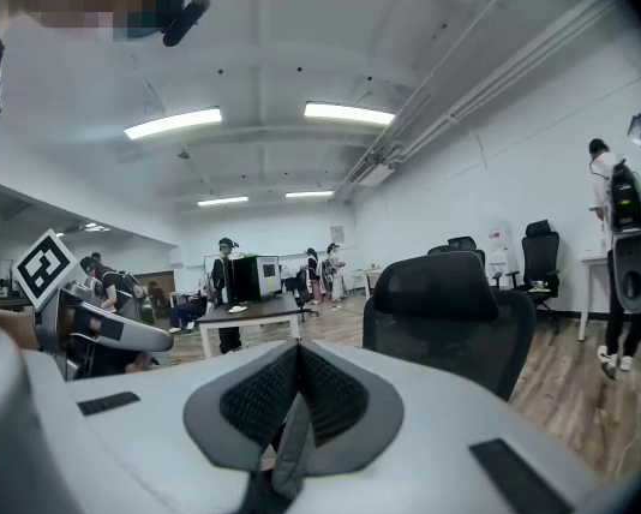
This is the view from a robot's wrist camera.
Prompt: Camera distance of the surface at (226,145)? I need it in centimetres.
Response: The surface at (226,145) sits about 270.6cm away.

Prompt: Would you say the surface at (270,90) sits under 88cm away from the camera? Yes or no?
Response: no

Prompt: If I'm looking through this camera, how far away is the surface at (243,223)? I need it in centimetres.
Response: It's roughly 504.0cm from the lens.

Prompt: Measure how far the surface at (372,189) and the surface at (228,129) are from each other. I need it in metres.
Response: Around 3.930m, point to point.

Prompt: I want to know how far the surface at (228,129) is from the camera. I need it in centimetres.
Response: It's roughly 243.6cm from the lens.

